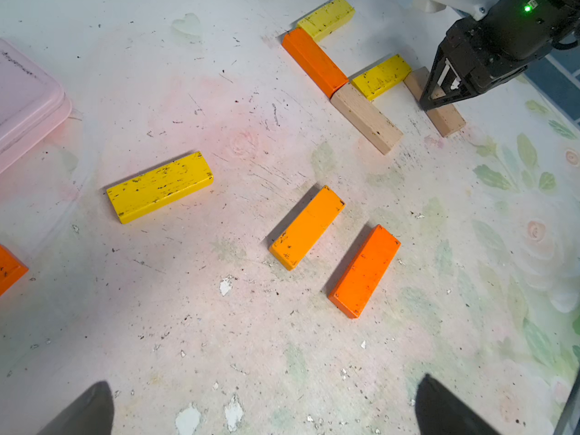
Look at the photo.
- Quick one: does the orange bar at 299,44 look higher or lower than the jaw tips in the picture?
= higher
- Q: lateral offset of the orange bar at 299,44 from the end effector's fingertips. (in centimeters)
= 4.1 to the right
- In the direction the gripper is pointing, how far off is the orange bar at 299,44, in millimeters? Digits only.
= 340
